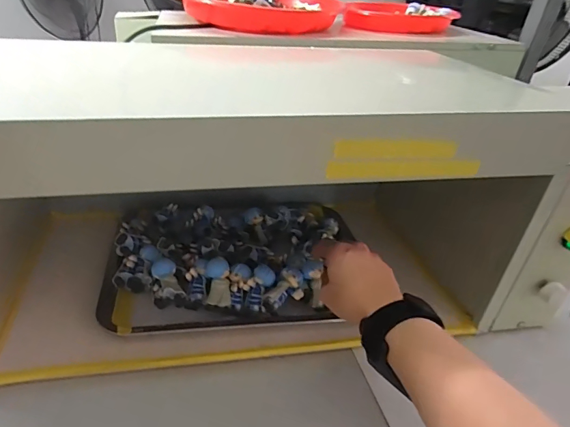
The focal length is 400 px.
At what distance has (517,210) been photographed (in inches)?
17.74

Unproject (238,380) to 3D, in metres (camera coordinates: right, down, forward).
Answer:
(-0.053, 0.183, 0.430)

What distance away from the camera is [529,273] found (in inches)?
18.70

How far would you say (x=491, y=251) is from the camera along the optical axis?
48.5 centimetres

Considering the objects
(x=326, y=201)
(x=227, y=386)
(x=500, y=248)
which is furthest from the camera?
(x=326, y=201)

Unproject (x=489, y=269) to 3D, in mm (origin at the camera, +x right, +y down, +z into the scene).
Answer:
(232, 66, 487)

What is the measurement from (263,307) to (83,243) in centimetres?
31.2

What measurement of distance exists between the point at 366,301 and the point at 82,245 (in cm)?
44.4

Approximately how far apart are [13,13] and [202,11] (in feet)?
5.04

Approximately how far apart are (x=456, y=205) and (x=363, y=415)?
28.4cm

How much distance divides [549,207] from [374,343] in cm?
24.1

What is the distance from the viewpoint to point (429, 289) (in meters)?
0.58

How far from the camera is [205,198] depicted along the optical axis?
1.958 ft

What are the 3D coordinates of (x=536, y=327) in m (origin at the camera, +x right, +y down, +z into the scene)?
(0.309, 0.143, 0.529)

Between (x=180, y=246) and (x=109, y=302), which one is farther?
(x=180, y=246)

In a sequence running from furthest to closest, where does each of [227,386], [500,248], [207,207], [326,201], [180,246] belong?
[326,201] → [207,207] → [180,246] → [500,248] → [227,386]

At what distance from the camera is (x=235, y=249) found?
523 millimetres

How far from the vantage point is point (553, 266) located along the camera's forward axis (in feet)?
1.57

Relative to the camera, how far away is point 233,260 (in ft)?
1.68

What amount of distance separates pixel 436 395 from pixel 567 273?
31.7cm

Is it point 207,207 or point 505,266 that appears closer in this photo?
point 505,266

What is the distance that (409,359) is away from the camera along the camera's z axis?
293 mm

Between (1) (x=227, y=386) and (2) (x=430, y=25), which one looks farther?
(2) (x=430, y=25)
